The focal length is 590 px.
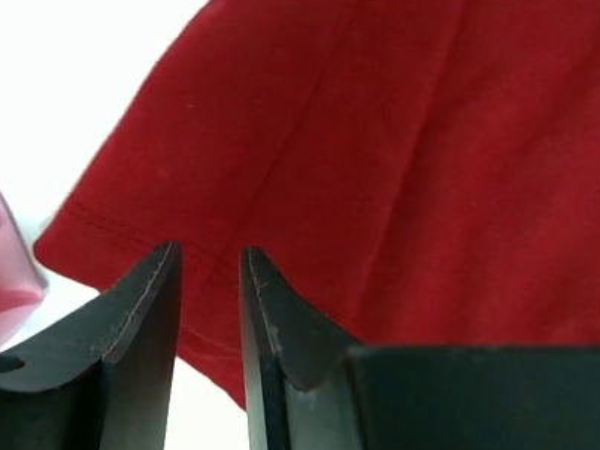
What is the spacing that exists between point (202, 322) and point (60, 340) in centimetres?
9.8

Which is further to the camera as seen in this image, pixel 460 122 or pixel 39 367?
pixel 460 122

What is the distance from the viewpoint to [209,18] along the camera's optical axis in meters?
0.14

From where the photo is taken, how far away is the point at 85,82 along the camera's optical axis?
15.4 cm

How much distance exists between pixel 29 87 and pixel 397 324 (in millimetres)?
128

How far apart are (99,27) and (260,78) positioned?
4.5 cm

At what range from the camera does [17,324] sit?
0.587 feet

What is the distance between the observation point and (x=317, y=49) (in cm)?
14.5

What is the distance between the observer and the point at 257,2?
0.14 m

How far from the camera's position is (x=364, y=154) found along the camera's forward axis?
0.511 feet

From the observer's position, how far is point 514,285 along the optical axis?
0.18 meters

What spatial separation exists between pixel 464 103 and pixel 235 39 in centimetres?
6.1

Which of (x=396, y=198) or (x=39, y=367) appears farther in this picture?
(x=396, y=198)

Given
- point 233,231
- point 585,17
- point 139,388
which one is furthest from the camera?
point 233,231

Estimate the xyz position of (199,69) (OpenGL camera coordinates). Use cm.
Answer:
(-2.6, 4.1, -14.9)

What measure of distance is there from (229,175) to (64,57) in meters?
0.06

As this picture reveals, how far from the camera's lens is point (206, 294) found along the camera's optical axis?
0.577 ft

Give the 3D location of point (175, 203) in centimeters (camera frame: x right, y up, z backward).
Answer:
(-3.6, 0.6, -16.5)

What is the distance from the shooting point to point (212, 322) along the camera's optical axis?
179 millimetres

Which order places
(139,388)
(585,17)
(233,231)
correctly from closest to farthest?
(139,388) < (585,17) < (233,231)

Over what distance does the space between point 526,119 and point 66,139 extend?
12.5 cm

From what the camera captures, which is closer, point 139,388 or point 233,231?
point 139,388

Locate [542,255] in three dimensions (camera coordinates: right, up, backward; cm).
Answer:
(6.8, -0.8, -17.5)
